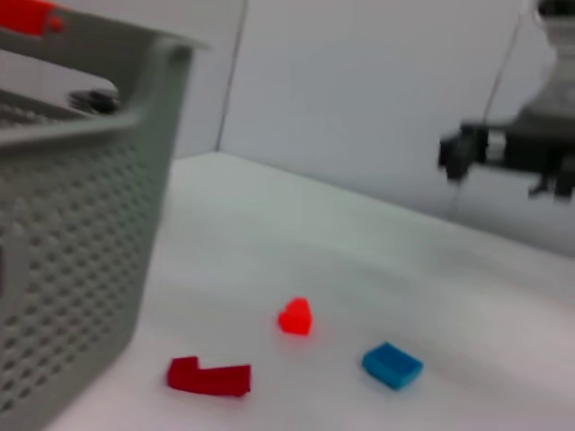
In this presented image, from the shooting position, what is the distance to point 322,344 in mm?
405

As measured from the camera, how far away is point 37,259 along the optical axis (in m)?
0.220

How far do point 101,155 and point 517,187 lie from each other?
27.50 inches

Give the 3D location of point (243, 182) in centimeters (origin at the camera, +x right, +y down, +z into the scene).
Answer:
(-5.5, -5.2, 76.8)

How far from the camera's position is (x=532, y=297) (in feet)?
1.934

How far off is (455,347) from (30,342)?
0.328 m

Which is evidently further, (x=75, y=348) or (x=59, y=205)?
(x=75, y=348)

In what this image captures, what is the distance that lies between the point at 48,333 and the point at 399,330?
0.290 metres

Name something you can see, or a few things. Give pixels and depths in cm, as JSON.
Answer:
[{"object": "bin wall", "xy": [73, 225], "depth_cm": 23.6}]

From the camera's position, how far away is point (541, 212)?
799mm

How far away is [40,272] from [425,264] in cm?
46.8

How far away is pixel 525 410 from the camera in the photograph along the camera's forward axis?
379 millimetres

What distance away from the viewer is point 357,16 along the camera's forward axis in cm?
80.3

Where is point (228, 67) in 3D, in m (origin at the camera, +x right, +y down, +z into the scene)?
(-0.084, -0.239, 0.863)

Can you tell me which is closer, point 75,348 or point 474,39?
point 75,348

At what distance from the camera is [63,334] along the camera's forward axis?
0.254 metres

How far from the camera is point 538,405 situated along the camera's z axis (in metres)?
0.389

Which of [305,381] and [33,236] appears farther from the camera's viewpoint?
[305,381]
